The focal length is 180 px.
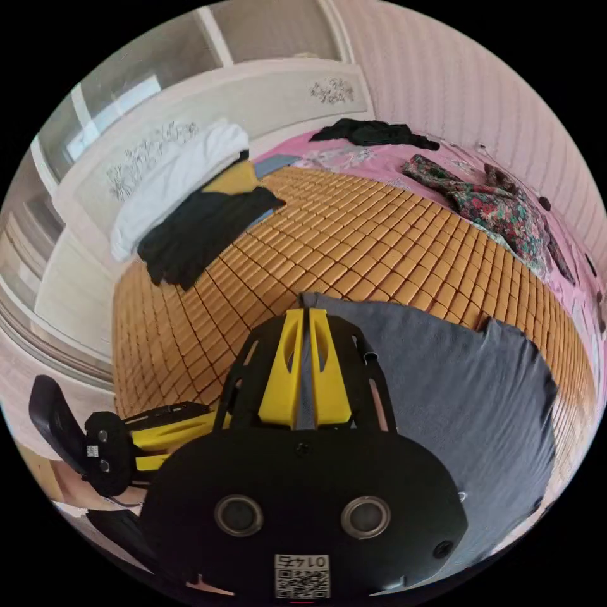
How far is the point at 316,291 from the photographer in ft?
0.773

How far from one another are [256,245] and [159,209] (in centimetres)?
20.0

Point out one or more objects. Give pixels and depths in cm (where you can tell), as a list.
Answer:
- floral garment (499, 208)
- pink sheet (379, 158): 43.9 cm
- white pillow (170, 170)
- headboard (208, 120)
- gray shirt (442, 392): 14.5 cm

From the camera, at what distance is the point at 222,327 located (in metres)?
0.250

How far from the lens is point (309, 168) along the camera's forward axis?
1.537ft

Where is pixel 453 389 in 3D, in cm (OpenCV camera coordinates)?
(16.2, 8.9, 14.3)

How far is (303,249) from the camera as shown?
0.284 meters

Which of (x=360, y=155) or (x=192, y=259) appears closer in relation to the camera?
(x=192, y=259)

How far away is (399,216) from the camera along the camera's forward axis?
28.0 cm

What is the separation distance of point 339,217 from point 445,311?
241mm

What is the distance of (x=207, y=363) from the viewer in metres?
0.225

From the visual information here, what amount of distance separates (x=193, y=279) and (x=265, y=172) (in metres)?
0.465

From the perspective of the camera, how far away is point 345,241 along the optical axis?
0.896 ft

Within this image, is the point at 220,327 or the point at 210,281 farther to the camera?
the point at 210,281

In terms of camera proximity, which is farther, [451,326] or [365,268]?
[365,268]

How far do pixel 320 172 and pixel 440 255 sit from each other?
1.361ft

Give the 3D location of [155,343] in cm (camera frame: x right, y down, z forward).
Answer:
(-28.6, 6.8, 26.9)

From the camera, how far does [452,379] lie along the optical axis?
0.486ft
